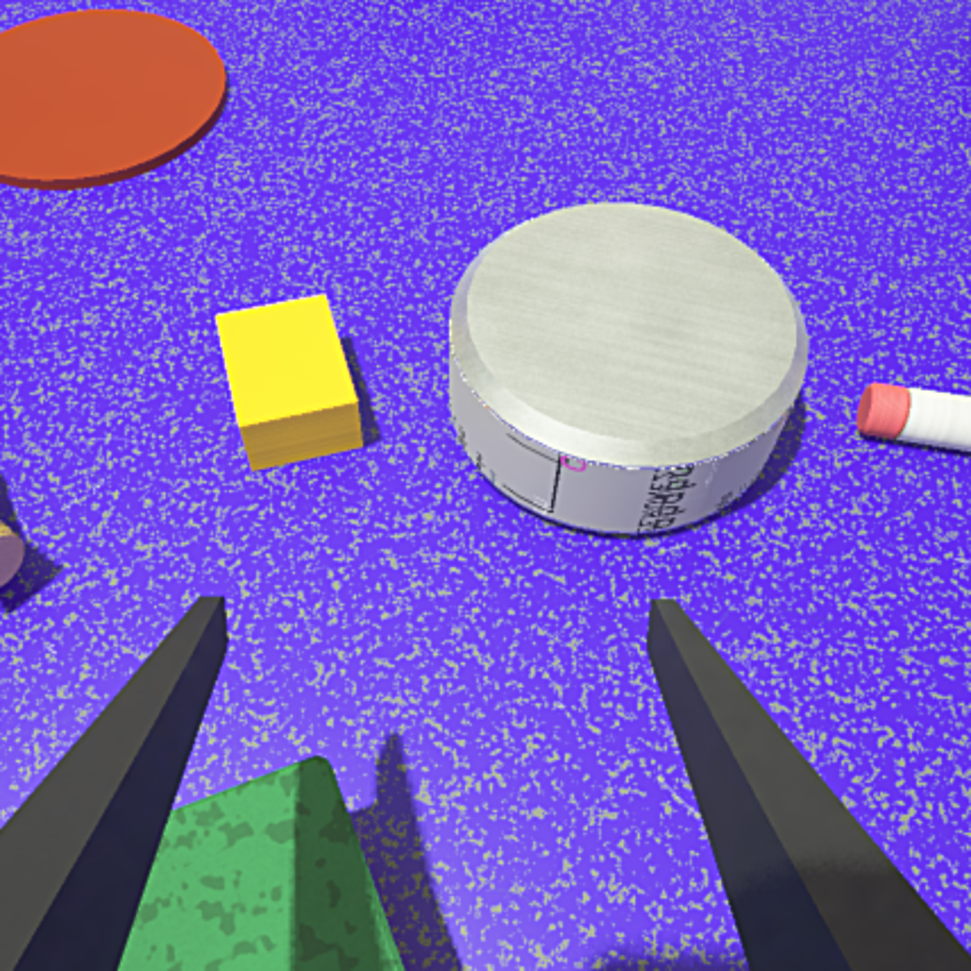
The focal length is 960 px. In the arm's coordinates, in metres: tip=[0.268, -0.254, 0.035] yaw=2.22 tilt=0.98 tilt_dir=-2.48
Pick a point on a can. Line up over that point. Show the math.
Can: at (622, 366)
Going straight down, the gripper lands at: (441, 783)
Offset right in the image ≈ 0.040 m
Offset up in the image ≈ 0.085 m
Image right, in the arm's axes = (cos(yaw), sin(yaw)) = (cos(2.22), sin(2.22)) = (-0.605, 0.797)
Image up, in the arm's axes = (-sin(yaw), cos(yaw)) = (-0.797, -0.605)
Move = offset right × image right + offset up × image up = 0.040 × (-0.605, 0.797) + 0.085 × (-0.797, -0.605) = (-0.092, -0.020) m
Target = tip + move = (0.268, -0.254) + (-0.092, -0.020) = (0.176, -0.274) m
Length of the move = √((-0.092)² + (-0.020)²) = 0.094 m
Lined up before moving (within 0.02 m)? 0.094 ≥ 0.02, so no
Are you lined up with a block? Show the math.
Block: at (289, 382)
Going straight down, the gripper lands at: (441, 783)
Offset right in the image ≈ -0.038 m
Offset up in the image ≈ 0.093 m
Image right, in the arm's axes = (cos(yaw), sin(yaw)) = (cos(2.22), sin(2.22)) = (-0.605, 0.797)
Image up, in the arm's axes = (-sin(yaw), cos(yaw)) = (-0.797, -0.605)
Move = offset right × image right + offset up × image up = -0.038 × (-0.605, 0.797) + 0.093 × (-0.797, -0.605) = (-0.051, -0.087) m
Target = tip + move = (0.268, -0.254) + (-0.051, -0.087) = (0.217, -0.341) m
Length of the move = √((-0.051)² + (-0.087)²) = 0.101 m
Lined up (within 0.02 m)? 0.101 ≥ 0.02, so no
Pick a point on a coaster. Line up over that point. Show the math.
Coaster: at (80, 98)
Going straight down, the gripper lands at: (441, 783)
Offset right in the image ≈ -0.122 m
Offset up in the image ≈ 0.229 m
Image right, in the arm's axes = (cos(yaw), sin(yaw)) = (cos(2.22), sin(2.22)) = (-0.605, 0.797)
Image up, in the arm's axes = (-sin(yaw), cos(yaw)) = (-0.797, -0.605)
Move = offset right × image right + offset up × image up = -0.122 × (-0.605, 0.797) + 0.229 × (-0.797, -0.605) = (-0.109, -0.236) m
Target = tip + move = (0.268, -0.254) + (-0.109, -0.236) = (0.159, -0.490) m
Length of the move = √((-0.109)² + (-0.236)²) = 0.260 m
Lined up before moving (within 0.02 m)? 0.260 ≥ 0.02, so no
